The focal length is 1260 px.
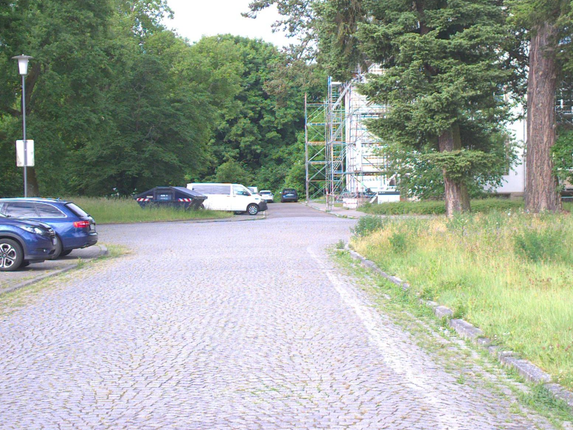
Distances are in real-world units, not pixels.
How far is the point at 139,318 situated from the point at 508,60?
2468 cm

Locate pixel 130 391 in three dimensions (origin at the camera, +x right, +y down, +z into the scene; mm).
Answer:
(-1152, 1297, 9313)

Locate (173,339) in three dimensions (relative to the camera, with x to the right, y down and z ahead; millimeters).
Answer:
(-1095, 1196, 12200)

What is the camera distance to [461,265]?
60.6 feet

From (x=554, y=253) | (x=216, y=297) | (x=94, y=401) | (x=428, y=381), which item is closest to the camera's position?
(x=94, y=401)

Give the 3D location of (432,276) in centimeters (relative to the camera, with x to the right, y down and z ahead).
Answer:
(208, 88, 1809)

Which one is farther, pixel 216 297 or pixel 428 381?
pixel 216 297

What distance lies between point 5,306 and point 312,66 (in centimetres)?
2501

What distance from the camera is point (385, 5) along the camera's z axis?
3826cm

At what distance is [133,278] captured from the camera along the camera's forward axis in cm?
2098

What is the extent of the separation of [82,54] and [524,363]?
232ft

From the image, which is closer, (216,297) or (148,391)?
(148,391)

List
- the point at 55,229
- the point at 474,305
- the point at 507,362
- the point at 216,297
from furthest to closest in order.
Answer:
1. the point at 55,229
2. the point at 216,297
3. the point at 474,305
4. the point at 507,362

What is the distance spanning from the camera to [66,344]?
39.6 feet

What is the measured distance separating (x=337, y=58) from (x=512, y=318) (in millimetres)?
29559

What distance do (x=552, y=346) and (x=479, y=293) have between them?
15.7 feet

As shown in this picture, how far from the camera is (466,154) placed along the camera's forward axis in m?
36.2

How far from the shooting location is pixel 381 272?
22898mm

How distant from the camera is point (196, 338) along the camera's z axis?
12.4 metres

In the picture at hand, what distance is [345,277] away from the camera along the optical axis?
21146mm

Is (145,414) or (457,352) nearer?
(145,414)

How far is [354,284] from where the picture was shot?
19.9m

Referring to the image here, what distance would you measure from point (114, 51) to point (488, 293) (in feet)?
216
